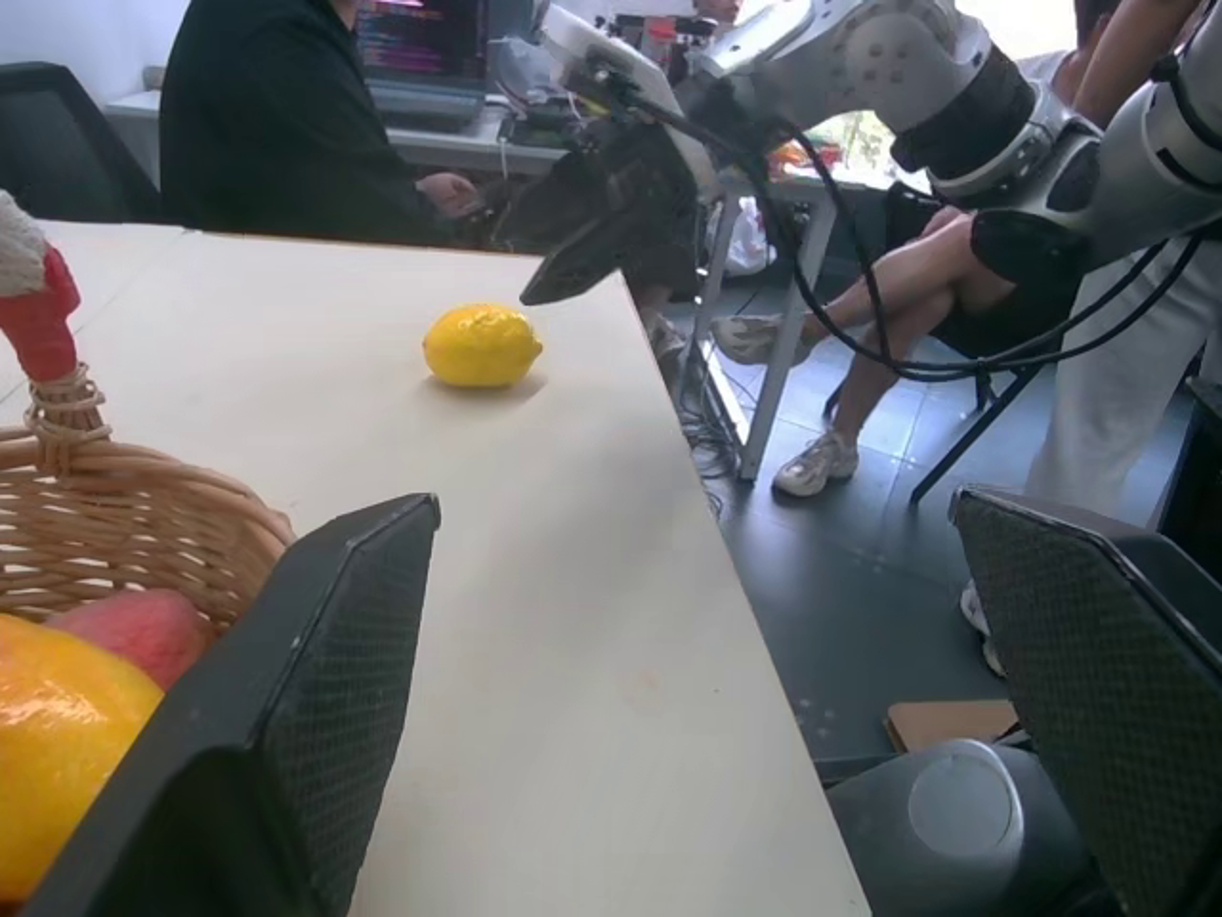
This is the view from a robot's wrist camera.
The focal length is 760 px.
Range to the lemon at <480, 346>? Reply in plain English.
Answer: Seen from the camera, the lemon at <480, 346> lies at a depth of 467 millimeters.
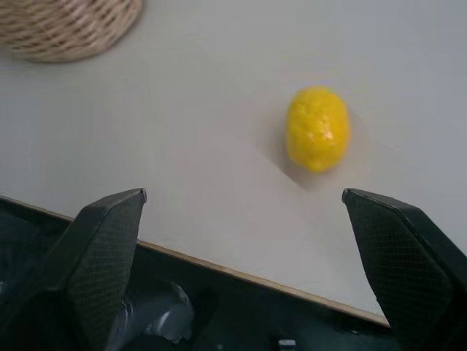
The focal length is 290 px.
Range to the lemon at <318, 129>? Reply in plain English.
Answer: Seen from the camera, the lemon at <318, 129> lies at a depth of 212 millimeters.
